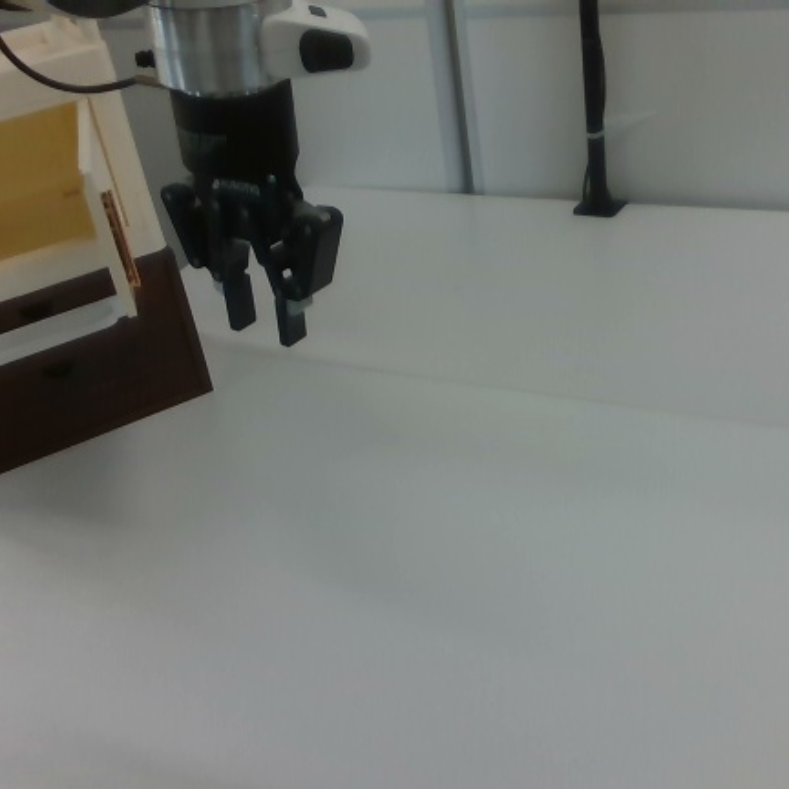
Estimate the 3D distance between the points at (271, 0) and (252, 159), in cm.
9.4
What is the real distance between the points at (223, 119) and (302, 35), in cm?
6.9
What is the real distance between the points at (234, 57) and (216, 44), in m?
0.012
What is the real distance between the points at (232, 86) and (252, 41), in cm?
2.9
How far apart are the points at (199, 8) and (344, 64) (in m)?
0.091
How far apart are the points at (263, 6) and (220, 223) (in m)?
0.151
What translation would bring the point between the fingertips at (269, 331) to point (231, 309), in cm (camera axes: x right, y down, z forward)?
-2.6, -1.5, -0.6
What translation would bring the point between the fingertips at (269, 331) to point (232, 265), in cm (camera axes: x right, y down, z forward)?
-2.4, -4.5, -1.3
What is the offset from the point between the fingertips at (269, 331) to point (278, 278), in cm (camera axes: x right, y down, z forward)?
1.4, -3.1, -5.0
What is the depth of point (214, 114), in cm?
67.1
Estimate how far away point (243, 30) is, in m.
0.642
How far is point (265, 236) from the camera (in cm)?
72.6
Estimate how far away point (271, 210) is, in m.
0.716
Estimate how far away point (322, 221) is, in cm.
70.4
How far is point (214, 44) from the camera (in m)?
0.642
